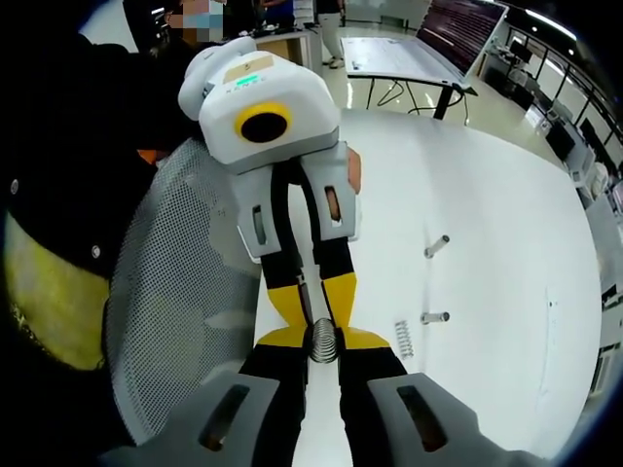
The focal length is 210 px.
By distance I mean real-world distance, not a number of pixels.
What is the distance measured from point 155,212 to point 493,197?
0.566 meters

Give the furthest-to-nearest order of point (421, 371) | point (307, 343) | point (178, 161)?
1. point (421, 371)
2. point (178, 161)
3. point (307, 343)

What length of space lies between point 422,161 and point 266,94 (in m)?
0.374

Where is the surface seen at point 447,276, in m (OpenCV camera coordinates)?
(0.192, 0.059, 0.264)

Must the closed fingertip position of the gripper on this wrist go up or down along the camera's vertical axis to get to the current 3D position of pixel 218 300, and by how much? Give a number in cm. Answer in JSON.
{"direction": "down", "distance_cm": 2.3}

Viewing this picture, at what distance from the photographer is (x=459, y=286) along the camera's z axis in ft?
0.837

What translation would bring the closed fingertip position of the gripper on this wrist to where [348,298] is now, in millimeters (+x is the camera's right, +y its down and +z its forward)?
(14, -24, -1)

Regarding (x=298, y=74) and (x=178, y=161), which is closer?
(x=298, y=74)

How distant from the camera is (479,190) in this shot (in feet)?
1.059

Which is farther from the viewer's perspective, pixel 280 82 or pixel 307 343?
pixel 307 343

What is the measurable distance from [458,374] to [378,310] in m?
0.170

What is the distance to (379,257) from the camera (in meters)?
0.285

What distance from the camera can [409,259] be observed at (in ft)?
0.919

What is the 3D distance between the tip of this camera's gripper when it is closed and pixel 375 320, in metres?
0.150

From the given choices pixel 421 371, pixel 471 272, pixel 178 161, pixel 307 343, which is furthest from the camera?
pixel 471 272

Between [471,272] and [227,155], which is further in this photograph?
[471,272]

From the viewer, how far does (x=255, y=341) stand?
25.0 centimetres

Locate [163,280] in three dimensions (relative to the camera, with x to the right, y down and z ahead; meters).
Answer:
(-0.176, 0.048, 0.179)

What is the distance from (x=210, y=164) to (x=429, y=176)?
0.367 meters

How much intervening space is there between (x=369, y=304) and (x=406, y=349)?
83mm

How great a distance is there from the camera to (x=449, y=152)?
1.201 feet

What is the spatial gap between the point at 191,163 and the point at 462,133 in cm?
59.5

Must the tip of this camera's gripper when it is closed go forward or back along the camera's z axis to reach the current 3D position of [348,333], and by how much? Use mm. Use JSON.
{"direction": "back", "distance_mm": 25}

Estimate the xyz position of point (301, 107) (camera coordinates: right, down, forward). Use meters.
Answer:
(-0.009, -0.061, 0.082)

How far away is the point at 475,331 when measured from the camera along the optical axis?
223 mm

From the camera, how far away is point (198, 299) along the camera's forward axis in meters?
0.217

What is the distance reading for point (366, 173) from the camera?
1.139 ft
